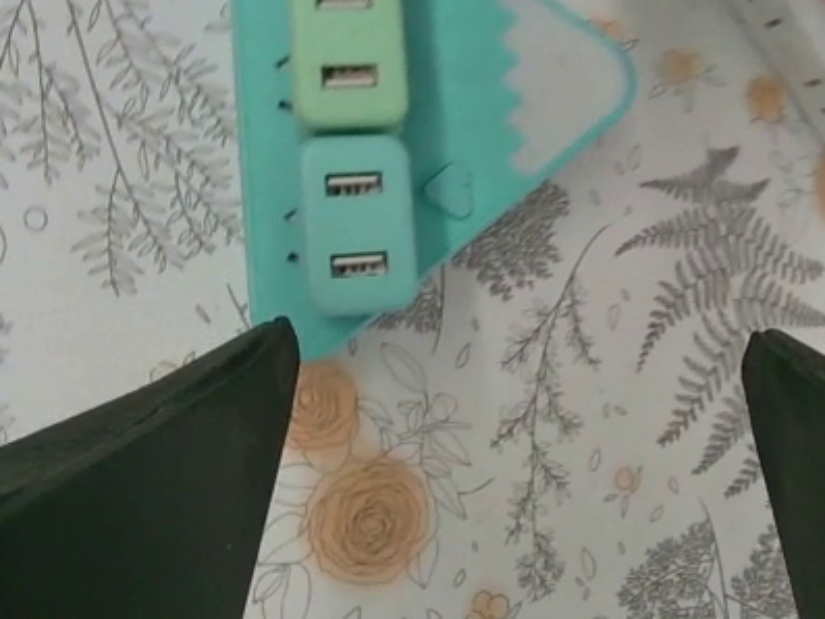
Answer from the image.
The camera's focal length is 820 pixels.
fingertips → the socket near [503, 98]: 107 mm.
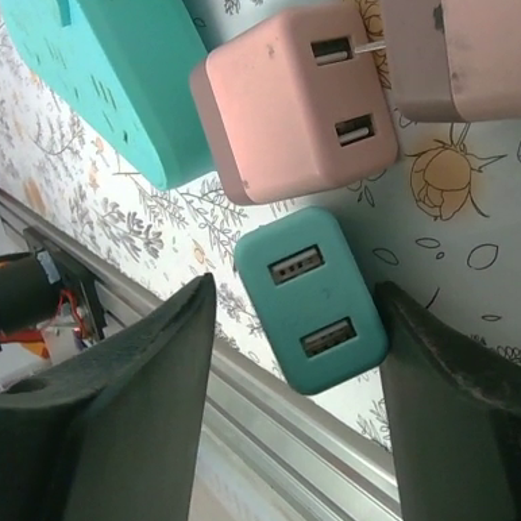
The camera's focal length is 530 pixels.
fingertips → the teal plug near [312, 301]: 21 mm.
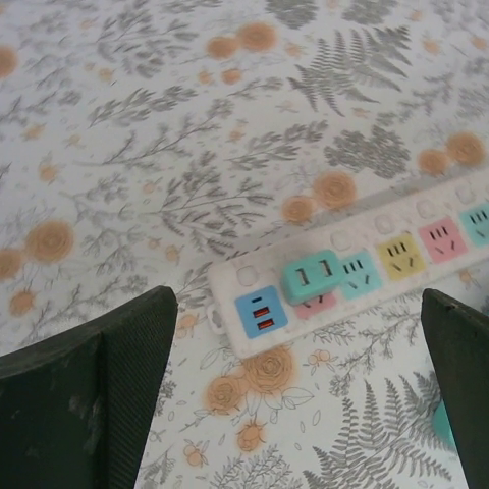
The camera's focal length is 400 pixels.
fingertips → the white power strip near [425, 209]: 240 mm.
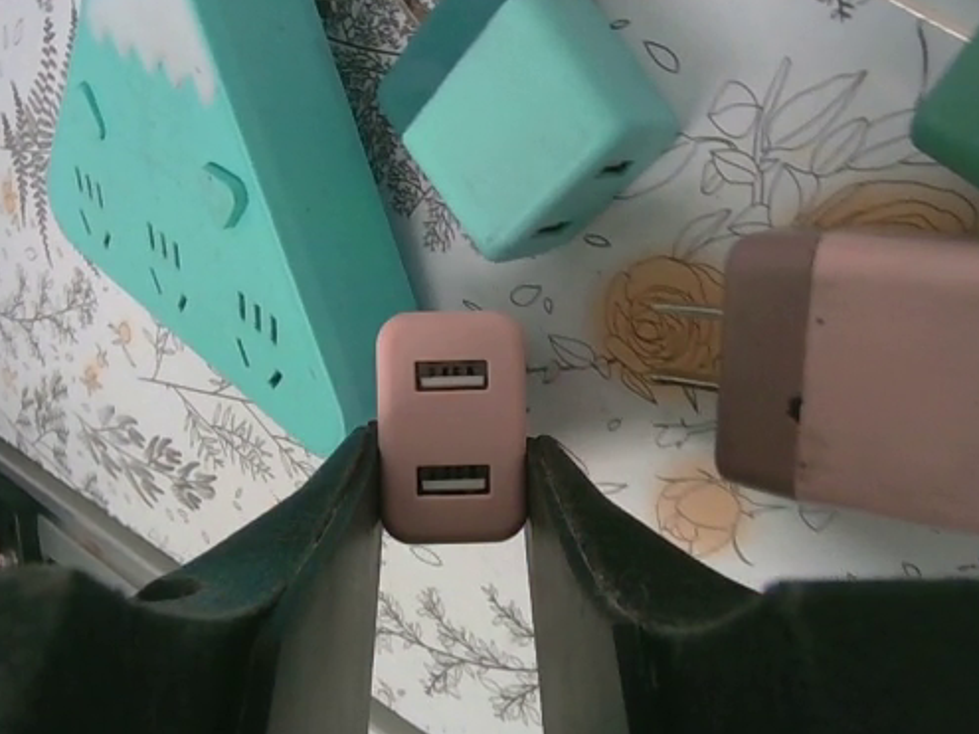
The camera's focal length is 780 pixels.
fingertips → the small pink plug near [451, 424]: 18 mm.
